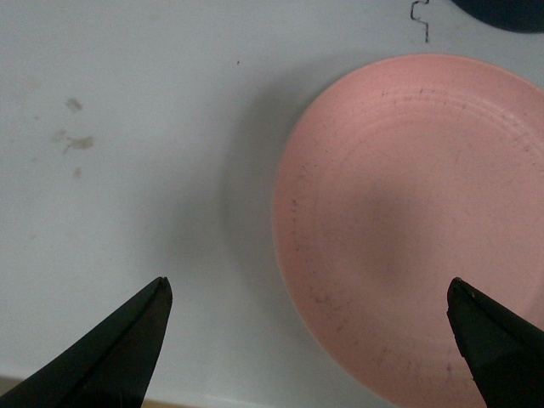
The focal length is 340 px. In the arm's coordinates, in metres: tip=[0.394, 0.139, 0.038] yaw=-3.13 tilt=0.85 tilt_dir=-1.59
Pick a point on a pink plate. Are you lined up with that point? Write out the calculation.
Pink plate: pixel (409, 190)
Going straight down, the gripper lands at: (275, 302)
Offset right in the image ≈ 0.090 m
Offset up in the image ≈ 0.075 m
Image right, in the arm's axes = (cos(yaw), sin(yaw)) = (cos(-3.13), sin(-3.13)) = (-1.000, -0.012)
Image up, in the arm's axes = (-sin(yaw), cos(yaw)) = (0.012, -1.000)
Move = offset right × image right + offset up × image up = 0.090 × (-1.000, -0.012) + 0.075 × (0.012, -1.000) = (-0.089, -0.076) m
Goal = tip + move = (0.394, 0.139) + (-0.089, -0.076) = (0.305, 0.063) m
Length of the move = √((-0.089)² + (-0.076)²) = 0.117 m
Lined up (within 0.02 m)? 0.117 ≥ 0.02, so no
